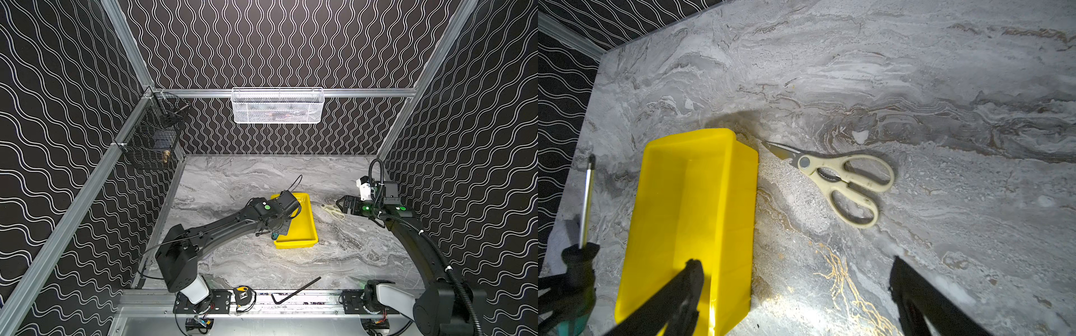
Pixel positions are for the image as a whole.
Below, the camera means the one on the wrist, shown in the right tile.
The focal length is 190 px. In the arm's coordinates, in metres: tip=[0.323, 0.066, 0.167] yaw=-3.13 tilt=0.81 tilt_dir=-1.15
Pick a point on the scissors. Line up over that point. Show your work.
Scissors: at (846, 179)
Going straight down, the gripper lands at: (844, 237)
Gap right in the picture: about 0.008 m
Gap up in the picture: about 0.067 m
Picture right, in the arm's axes = (cos(yaw), sin(yaw)) = (cos(-3.13), sin(-3.13)) = (-1.000, -0.012)
Picture up, in the arm's axes = (-sin(yaw), cos(yaw)) = (0.012, -1.000)
Move = gap right * picture right + gap up * picture up = 0.008 * (-1.000, -0.012) + 0.067 * (0.012, -1.000) = (-0.007, -0.067) m
New position = tip + move = (0.323, 0.066) + (-0.007, -0.067) = (0.316, -0.001) m
Length of the move = sqrt((-0.007)^2 + (-0.067)^2) = 0.067 m
Lined up before the move (within 0.02 m)? 0.067 >= 0.02, so no
